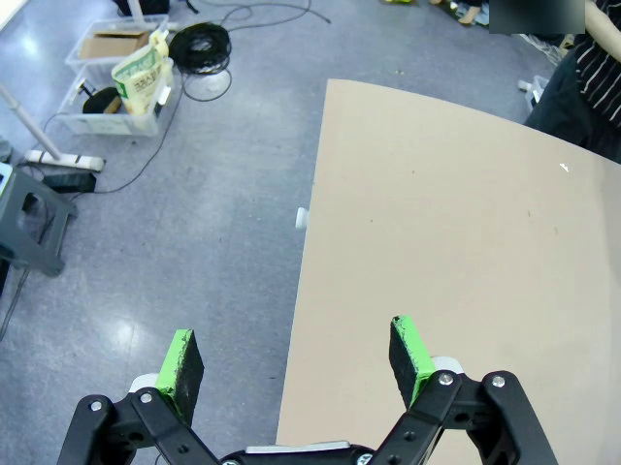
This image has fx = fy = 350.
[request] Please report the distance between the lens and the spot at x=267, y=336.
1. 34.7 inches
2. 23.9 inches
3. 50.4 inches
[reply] 3
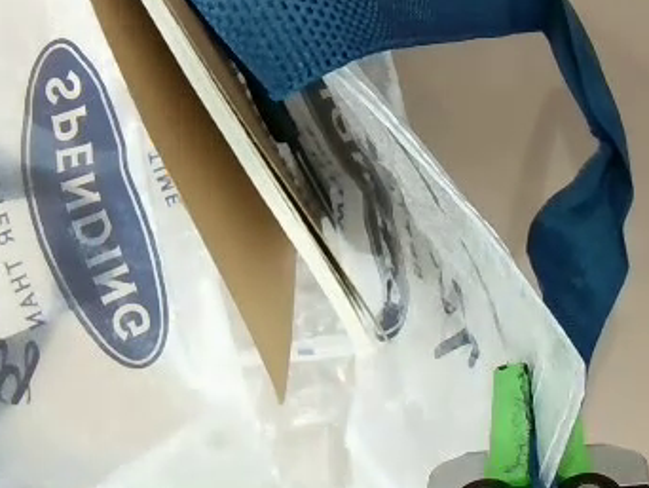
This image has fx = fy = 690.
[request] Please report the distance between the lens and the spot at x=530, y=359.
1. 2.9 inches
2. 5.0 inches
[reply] 2
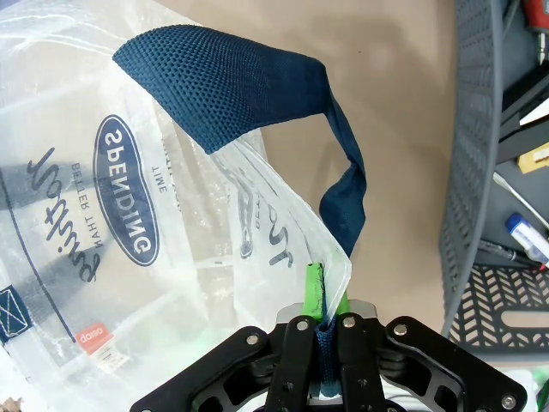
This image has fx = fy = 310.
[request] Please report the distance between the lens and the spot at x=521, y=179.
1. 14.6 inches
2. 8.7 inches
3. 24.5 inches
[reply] 2
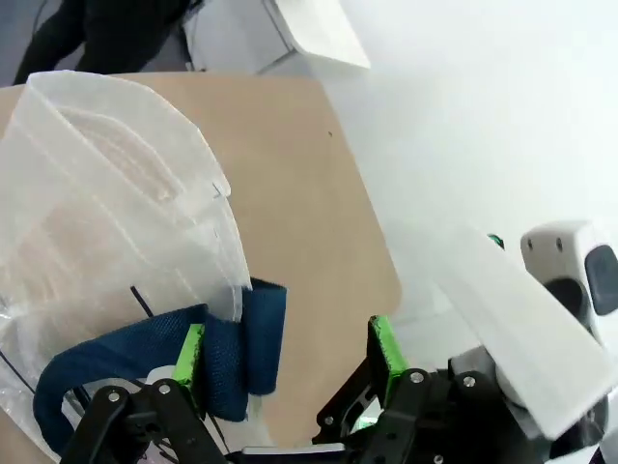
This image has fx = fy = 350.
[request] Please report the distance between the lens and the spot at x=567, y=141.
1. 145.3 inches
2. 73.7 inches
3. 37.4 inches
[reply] 3
